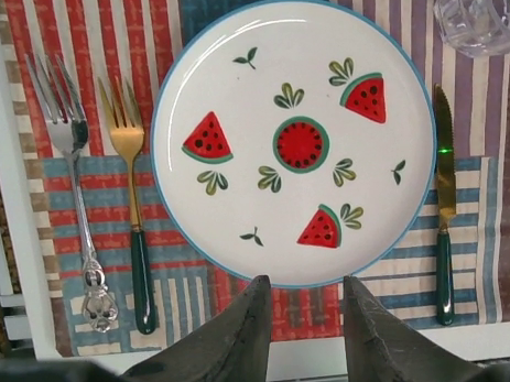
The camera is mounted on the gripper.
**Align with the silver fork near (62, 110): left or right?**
left

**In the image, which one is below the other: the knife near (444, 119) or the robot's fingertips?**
The robot's fingertips

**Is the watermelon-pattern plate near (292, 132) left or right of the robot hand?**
left

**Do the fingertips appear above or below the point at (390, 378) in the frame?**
Above

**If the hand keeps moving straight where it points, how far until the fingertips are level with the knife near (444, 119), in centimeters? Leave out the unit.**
20.1

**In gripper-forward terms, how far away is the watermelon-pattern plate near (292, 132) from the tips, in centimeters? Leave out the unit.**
18.0

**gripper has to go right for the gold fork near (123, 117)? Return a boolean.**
False

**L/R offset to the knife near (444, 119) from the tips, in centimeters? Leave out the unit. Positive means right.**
+10.7

